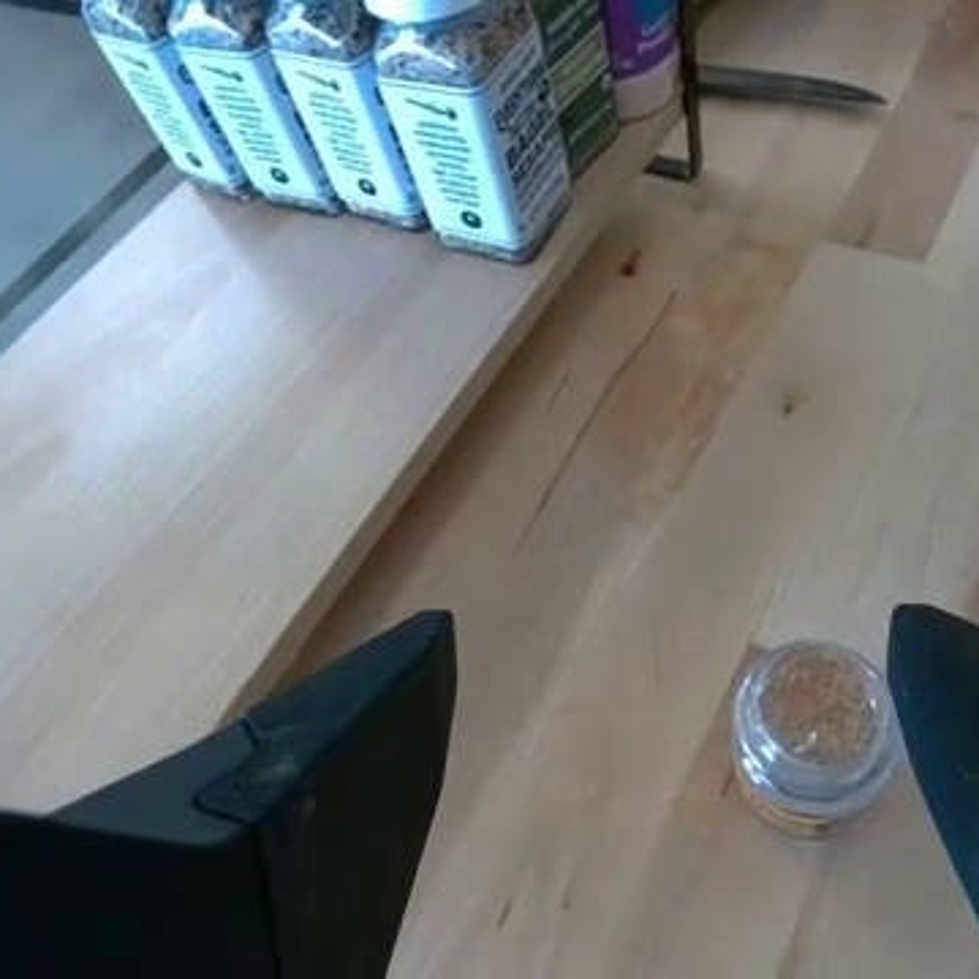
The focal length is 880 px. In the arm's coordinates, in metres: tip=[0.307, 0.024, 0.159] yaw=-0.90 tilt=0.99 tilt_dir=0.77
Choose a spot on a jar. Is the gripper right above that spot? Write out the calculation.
Jar: at (463, 80)
Going straight down, the gripper lands at: (715, 914)
Error right in the image ≈ -0.051 m
Error up in the image ≈ 0.210 m
Image right, in the arm's axes = (cos(yaw), sin(yaw)) = (cos(-0.90), sin(-0.90)) = (0.622, -0.783)
Image up, in the arm's axes = (-sin(yaw), cos(yaw)) = (0.783, 0.622)
Move = error right * image right + error up * image up = -0.051 * (0.622, -0.783) + 0.210 * (0.783, 0.622) = (0.133, 0.171) m
Target = tip + move = (0.307, 0.024) + (0.133, 0.171) = (0.440, 0.195) m
Length of the move = sqrt(0.133^2 + 0.171^2) = 0.217 m
Lined up (within 0.02 m)? 0.217 >= 0.02, so no
